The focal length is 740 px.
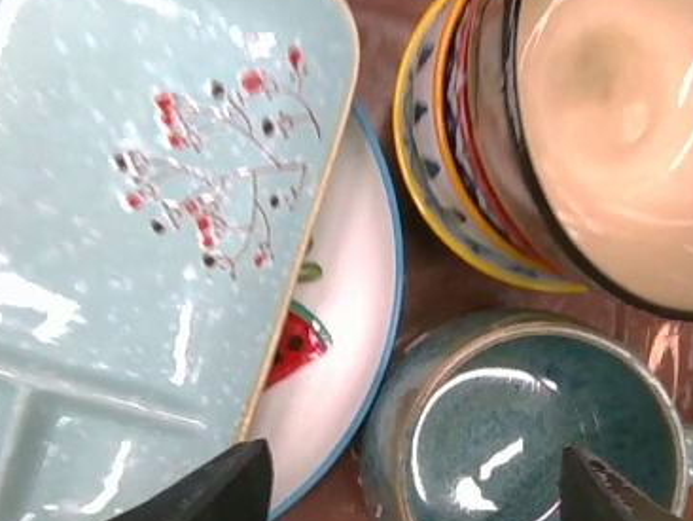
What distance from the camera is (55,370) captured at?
241 millimetres

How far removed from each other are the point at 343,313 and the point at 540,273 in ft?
0.23

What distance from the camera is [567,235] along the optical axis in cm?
17.3

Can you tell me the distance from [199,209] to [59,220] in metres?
0.04

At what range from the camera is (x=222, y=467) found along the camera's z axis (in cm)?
12.7

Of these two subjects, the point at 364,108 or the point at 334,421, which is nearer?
the point at 334,421

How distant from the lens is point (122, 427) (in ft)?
0.79

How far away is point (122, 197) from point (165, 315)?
0.126 ft

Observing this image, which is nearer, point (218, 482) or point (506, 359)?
point (218, 482)

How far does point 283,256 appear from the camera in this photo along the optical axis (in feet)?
0.76

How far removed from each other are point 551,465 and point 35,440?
18.6 cm

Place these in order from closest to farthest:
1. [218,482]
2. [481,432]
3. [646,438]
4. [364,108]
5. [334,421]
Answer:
[218,482] → [646,438] → [334,421] → [481,432] → [364,108]

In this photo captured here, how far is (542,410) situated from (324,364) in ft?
0.30

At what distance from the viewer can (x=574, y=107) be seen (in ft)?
0.77

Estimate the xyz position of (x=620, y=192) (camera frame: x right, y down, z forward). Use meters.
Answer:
(0.085, -0.022, 0.225)

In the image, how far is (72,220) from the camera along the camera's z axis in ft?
0.80

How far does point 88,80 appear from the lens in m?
0.24

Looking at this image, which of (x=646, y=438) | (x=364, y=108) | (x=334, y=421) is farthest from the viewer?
(x=364, y=108)

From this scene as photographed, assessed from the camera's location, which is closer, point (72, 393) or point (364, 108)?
point (72, 393)

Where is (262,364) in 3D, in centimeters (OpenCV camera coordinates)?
(-2.5, 3.2, 23.1)

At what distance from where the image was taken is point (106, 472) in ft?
0.79

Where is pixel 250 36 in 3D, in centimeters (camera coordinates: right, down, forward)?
(-2.8, -6.8, 24.1)

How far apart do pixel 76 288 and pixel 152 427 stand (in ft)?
0.16
